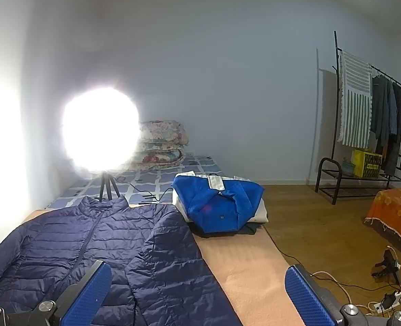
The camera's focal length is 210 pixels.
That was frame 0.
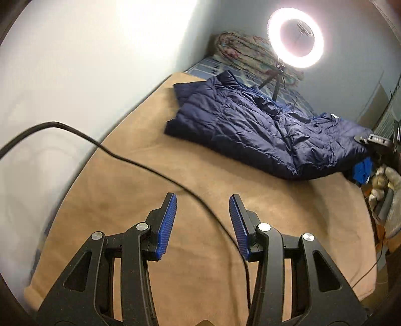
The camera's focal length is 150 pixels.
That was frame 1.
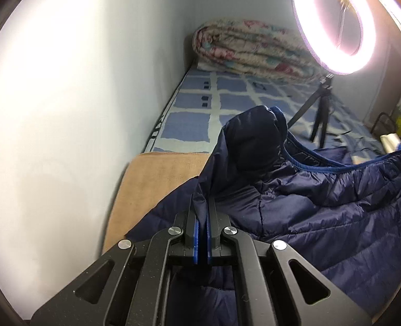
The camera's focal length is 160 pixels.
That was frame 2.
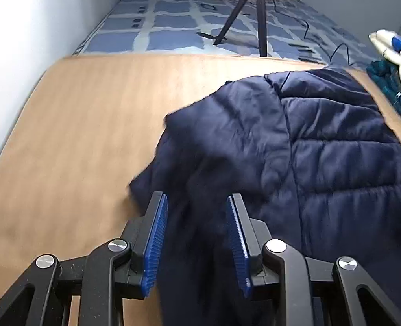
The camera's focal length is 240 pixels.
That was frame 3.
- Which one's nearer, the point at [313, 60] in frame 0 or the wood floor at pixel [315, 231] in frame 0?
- The wood floor at pixel [315, 231] in frame 0.
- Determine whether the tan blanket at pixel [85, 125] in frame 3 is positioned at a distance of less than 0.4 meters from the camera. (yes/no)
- Yes.
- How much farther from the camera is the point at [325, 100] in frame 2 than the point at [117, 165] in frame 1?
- 0.03 meters.
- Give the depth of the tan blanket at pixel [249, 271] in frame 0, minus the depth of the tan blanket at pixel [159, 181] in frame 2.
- 0.21 meters.
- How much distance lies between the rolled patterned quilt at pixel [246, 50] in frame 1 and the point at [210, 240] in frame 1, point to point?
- Approximately 1.18 meters.
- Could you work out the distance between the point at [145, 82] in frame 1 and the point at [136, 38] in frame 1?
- Approximately 0.13 meters.
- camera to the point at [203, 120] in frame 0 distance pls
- Approximately 1.89 meters.
